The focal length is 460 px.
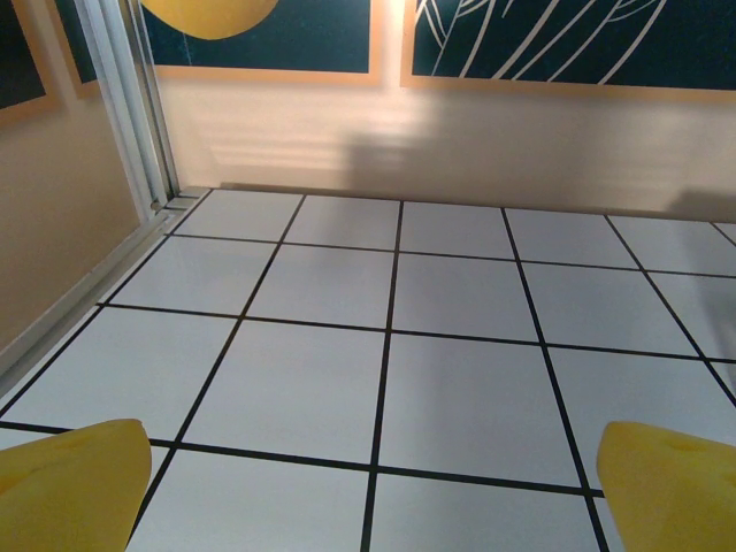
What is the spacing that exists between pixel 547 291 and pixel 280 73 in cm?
32.4

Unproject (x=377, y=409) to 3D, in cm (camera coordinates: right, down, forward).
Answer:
(0.6, 7.1, 24.6)

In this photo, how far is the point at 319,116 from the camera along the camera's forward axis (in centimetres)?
46.3

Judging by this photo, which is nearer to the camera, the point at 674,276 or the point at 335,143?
the point at 674,276

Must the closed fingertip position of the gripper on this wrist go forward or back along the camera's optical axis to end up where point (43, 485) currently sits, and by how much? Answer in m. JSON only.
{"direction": "back", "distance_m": 0.028}

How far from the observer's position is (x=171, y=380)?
260mm

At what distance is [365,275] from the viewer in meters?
0.352

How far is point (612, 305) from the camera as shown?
32.6 centimetres

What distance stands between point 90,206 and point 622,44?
506 mm

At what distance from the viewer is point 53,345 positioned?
0.282m

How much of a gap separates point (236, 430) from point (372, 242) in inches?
8.18

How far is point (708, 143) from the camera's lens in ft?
1.424

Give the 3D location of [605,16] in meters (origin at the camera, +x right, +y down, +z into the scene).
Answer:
(0.207, -0.227, 0.390)

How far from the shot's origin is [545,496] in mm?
207

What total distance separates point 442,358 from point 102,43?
41.3 centimetres

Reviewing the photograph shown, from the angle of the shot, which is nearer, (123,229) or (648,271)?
(648,271)

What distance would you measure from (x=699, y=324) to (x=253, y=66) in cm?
43.7

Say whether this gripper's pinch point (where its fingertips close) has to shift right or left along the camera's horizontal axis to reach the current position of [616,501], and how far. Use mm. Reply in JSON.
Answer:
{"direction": "right", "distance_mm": 48}

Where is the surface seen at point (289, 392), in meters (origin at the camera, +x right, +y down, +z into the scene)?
(-0.043, 0.064, 0.254)

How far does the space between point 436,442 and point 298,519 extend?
76 mm

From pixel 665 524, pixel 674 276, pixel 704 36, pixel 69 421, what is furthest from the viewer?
pixel 704 36

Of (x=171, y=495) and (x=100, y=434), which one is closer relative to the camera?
(x=100, y=434)

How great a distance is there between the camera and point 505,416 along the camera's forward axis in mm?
243

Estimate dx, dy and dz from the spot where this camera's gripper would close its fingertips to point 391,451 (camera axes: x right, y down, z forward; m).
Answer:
(0.011, 0.051, 0.131)

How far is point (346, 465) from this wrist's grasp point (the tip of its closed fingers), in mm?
137

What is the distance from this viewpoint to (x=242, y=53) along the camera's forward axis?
0.439m

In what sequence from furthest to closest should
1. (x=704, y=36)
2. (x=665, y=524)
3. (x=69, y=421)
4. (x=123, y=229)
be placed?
(x=123, y=229), (x=704, y=36), (x=69, y=421), (x=665, y=524)
